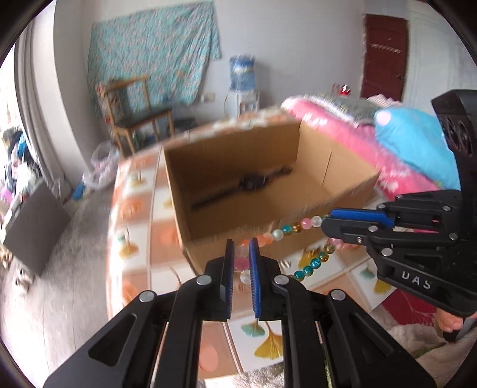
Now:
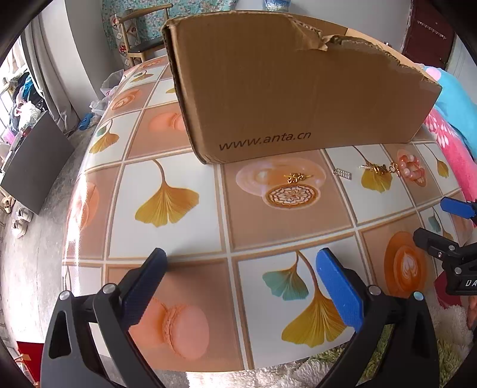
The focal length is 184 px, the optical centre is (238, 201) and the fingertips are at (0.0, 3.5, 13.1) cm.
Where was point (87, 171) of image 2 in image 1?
[123, 274]
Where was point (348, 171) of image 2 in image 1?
[288, 261]
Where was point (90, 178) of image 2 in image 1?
[126, 279]
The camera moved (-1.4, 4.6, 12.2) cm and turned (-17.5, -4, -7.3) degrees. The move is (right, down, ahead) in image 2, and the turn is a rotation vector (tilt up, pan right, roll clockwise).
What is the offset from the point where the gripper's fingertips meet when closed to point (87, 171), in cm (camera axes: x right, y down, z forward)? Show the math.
Same point in image 1: (123, 274)
Lens distortion: too large to triangulate
Estimated depth ≈ 15.1 cm
Right of the camera ≈ -16.7 cm
Down from the camera ≈ -3.3 cm
From the fingertips = (right, down, depth) - fingertips = (-16.7, -3.3, 15.1) - (0.0, 3.5, 13.1) = (-16.7, -6.8, 2.0) cm
Would the fingertips close on that exact spot? no
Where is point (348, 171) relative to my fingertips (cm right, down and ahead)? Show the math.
Same point in image 1: (288, 261)
Lens distortion: too large to triangulate
Estimated depth ≈ 14.5 cm
Right of the camera ≈ 10.0 cm
Down from the camera ≈ -2.7 cm
From the fingertips = (right, down, depth) - fingertips = (10.0, -2.7, 14.5) - (0.0, 3.5, 13.1) = (10.0, -6.2, 1.4) cm
Would the fingertips close on that exact spot? no
